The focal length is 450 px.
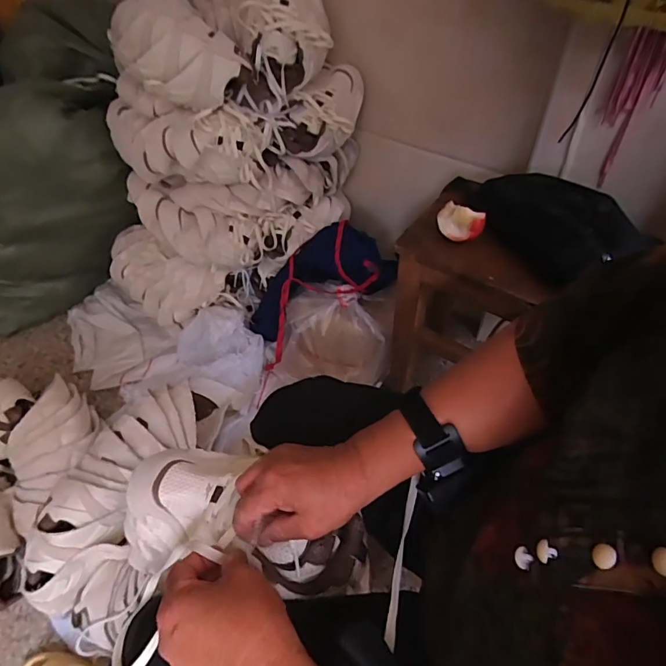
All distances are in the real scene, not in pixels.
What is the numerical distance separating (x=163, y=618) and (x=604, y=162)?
757mm

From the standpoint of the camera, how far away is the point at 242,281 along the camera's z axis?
104.6cm

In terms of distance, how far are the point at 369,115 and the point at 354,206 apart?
0.24m

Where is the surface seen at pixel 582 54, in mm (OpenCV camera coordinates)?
(319, -356, 576)

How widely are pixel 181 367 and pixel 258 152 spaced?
0.51m

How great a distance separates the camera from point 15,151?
828mm

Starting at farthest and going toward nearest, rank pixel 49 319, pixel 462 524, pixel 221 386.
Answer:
pixel 49 319, pixel 221 386, pixel 462 524

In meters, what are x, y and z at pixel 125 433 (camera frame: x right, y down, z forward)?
(-0.354, 0.171, 0.767)

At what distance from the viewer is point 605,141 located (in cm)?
63.4

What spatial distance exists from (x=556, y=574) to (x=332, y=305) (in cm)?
69.6

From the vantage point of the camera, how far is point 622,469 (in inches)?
8.89

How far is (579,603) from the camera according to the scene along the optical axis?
20.3 cm

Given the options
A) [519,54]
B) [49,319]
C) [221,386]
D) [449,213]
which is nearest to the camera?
[449,213]

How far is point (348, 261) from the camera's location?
84.5 cm

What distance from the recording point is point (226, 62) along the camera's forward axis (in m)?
0.74

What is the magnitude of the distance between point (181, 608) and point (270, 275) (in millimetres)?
803

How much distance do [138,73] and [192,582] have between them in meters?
0.78

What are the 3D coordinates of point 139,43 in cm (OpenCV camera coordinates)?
(-32.8, -49.0, 76.2)

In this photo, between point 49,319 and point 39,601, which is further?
point 49,319

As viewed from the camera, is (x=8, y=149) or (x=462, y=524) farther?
(x=8, y=149)

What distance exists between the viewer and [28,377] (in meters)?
1.08

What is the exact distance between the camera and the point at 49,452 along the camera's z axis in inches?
31.35

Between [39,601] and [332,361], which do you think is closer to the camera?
[39,601]
